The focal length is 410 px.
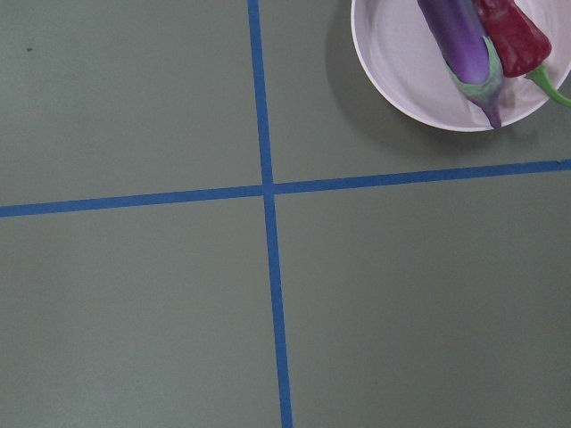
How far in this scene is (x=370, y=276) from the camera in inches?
15.06

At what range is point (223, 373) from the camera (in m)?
0.385

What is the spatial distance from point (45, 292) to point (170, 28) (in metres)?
0.276

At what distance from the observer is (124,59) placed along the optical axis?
1.288 ft

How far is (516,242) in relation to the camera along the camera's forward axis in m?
0.379

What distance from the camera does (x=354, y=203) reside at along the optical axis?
384 millimetres

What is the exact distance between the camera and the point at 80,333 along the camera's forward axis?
15.32 inches

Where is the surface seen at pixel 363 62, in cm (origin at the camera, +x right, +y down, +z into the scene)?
(6.7, -13.1, 35.3)

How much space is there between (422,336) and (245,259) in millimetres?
177

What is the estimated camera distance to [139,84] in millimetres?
392

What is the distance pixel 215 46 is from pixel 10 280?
0.295 meters

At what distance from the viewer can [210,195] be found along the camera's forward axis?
1.273ft

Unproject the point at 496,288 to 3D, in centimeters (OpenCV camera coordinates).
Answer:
(19.3, 6.7, 37.9)

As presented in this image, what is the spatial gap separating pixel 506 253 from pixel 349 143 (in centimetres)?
17.6

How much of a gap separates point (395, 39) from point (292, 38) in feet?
0.313

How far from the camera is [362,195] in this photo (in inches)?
15.12

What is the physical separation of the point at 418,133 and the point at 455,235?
100 millimetres

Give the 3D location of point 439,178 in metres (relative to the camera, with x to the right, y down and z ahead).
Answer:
(0.142, -0.034, 0.382)
